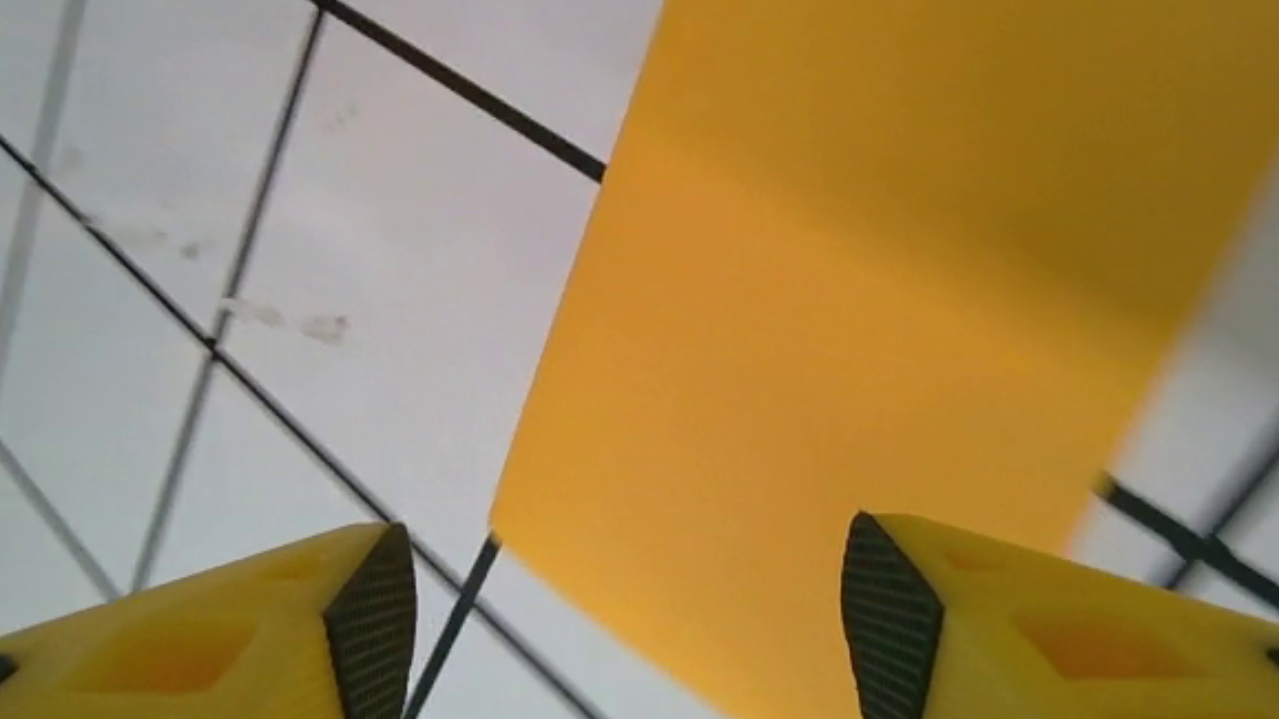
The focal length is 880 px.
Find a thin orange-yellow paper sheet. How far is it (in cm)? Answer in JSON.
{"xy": [981, 65], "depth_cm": 13.4}
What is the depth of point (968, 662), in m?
0.063
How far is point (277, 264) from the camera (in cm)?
22.1
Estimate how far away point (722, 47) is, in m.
0.155
